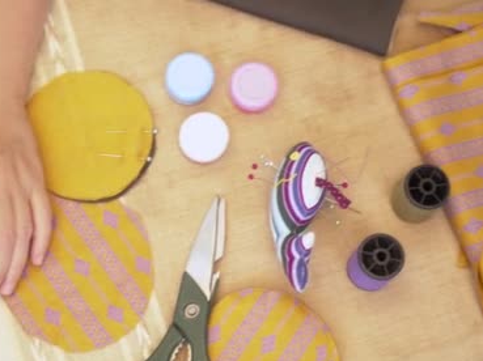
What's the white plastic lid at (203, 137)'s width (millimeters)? I'd put it at 41mm.
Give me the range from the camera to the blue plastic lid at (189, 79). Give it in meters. Somewhere near 0.742m.
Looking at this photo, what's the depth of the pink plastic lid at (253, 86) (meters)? I'd estimate 0.744m.
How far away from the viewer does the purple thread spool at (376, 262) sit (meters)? Looks like 0.696m.
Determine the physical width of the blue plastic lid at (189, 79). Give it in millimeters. Best guess: 41mm.
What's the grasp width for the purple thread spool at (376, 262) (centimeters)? Around 3.5cm, I'd say.
